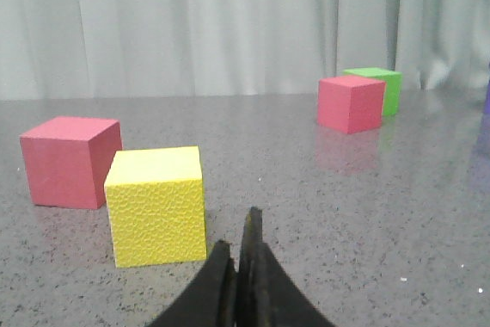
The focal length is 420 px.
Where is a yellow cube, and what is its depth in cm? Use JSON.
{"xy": [156, 205], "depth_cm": 26.4}
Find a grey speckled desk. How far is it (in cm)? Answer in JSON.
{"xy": [382, 237], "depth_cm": 31.0}
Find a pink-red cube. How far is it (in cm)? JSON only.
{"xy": [67, 162], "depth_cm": 34.5}
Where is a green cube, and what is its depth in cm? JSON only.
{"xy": [391, 94], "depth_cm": 61.2}
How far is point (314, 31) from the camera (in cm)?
74.3
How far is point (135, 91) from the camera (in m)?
0.763
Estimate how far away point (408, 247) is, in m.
0.297
